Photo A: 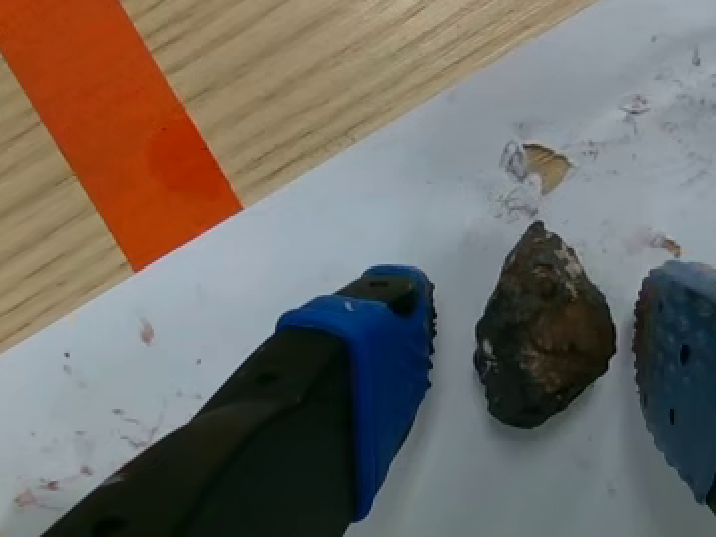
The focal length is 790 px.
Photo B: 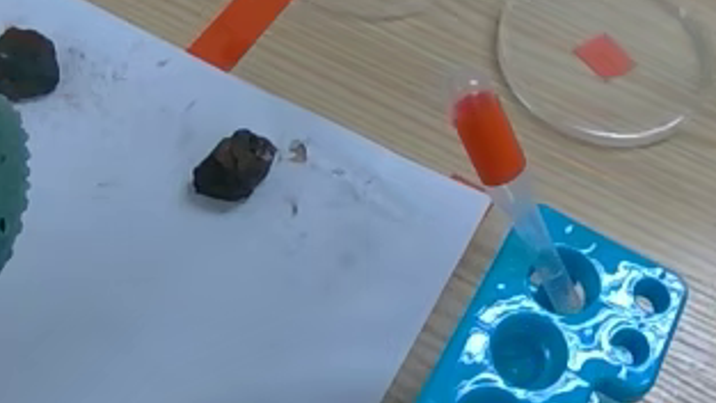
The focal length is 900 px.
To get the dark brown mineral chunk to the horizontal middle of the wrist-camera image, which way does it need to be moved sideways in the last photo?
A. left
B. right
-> B.
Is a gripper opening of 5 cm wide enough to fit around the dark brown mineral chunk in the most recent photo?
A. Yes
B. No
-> A.
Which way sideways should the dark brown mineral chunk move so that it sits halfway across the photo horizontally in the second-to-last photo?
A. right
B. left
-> B.
